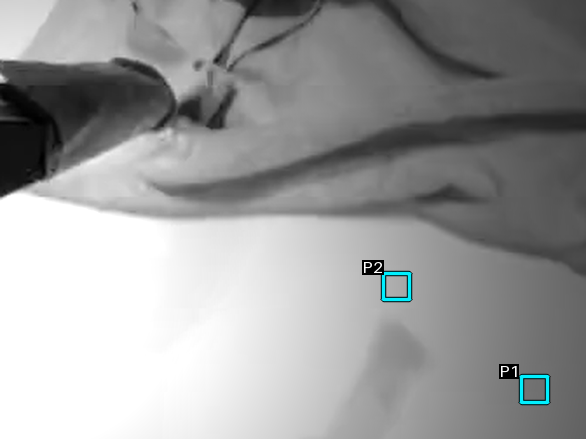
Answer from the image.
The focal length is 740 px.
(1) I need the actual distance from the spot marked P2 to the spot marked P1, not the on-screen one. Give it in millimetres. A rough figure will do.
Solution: I get 43 mm.
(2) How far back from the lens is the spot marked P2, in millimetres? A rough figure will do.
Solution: The depth is 218 mm.
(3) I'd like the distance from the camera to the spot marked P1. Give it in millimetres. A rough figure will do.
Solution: The camera is 198 mm from the spot marked P1.
